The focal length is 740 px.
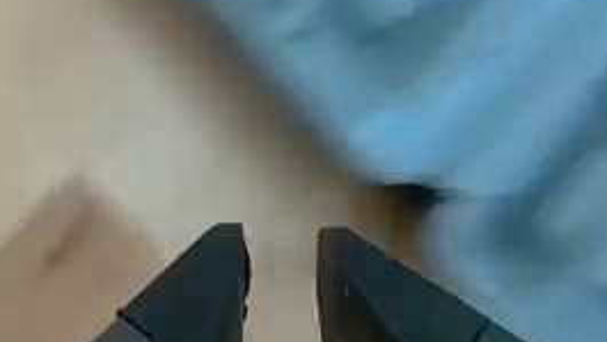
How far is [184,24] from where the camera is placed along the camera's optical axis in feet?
0.55

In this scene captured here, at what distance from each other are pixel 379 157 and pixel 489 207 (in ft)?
0.11

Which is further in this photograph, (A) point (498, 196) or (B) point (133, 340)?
(A) point (498, 196)

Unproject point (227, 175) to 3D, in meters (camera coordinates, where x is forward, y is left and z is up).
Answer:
(0.169, 0.018, -0.001)

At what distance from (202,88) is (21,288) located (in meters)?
0.06

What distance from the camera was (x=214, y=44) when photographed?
0.17 m

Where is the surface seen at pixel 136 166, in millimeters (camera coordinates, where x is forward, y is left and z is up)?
(160, 37, 1)

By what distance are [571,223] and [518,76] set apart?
39 mm

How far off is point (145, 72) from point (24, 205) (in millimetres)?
39

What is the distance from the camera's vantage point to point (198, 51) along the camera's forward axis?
168mm

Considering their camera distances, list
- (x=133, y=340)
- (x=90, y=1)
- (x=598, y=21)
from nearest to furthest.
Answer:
(x=133, y=340)
(x=90, y=1)
(x=598, y=21)

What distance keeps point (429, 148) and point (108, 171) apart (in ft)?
0.24

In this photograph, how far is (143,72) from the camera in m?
0.16

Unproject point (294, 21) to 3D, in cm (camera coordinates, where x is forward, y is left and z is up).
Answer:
(17.1, 0.3, 3.4)

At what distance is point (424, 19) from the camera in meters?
0.19

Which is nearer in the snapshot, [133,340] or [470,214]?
[133,340]

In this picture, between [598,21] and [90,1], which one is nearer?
[90,1]

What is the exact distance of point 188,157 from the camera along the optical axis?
0.542ft

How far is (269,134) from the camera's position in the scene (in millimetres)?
174

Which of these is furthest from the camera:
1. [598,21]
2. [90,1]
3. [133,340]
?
[598,21]

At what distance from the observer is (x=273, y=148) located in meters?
0.17

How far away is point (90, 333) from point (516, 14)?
13.0 centimetres

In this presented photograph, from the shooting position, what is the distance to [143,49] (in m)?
0.16
